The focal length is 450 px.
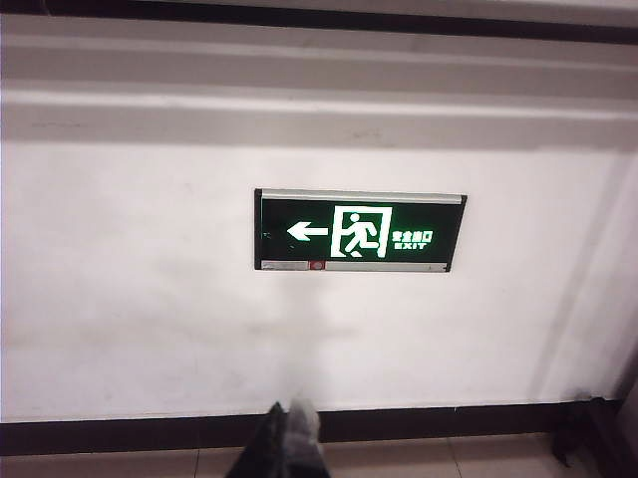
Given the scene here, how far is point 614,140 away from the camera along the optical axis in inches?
32.19

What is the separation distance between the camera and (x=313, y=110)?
2.406 ft

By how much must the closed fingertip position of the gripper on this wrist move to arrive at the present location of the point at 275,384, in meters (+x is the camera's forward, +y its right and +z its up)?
(0.914, -0.100, -0.291)

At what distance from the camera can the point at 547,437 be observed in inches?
46.44

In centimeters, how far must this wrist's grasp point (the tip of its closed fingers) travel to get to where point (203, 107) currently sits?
68.6

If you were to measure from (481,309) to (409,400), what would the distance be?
30.1 cm

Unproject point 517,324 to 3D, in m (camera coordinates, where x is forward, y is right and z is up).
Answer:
(1.012, 0.429, -0.193)

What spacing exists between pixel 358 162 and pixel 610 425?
953 mm

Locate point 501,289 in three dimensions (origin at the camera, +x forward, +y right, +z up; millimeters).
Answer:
(956, 373, -109)

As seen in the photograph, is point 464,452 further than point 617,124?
Yes

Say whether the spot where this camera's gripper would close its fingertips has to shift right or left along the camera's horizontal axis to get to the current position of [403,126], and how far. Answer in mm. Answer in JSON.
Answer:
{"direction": "right", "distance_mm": 141}

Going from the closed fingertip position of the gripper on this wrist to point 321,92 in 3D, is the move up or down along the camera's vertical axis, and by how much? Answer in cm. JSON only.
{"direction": "up", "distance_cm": 26.9}

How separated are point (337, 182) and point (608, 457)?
0.95 m

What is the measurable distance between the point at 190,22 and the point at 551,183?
2.221 feet

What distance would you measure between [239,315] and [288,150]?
0.35 metres

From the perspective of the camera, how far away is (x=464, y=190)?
2.739ft

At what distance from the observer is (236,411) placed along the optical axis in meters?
1.03

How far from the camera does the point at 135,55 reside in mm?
665

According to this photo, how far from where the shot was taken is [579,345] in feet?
3.51

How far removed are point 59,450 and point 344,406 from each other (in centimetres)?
63.9

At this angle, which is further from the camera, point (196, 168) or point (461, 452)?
point (461, 452)

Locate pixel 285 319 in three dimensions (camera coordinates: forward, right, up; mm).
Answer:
(924, -80, -167)

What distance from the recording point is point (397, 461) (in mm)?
1091

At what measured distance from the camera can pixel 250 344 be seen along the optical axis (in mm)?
943

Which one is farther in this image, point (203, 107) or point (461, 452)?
point (461, 452)
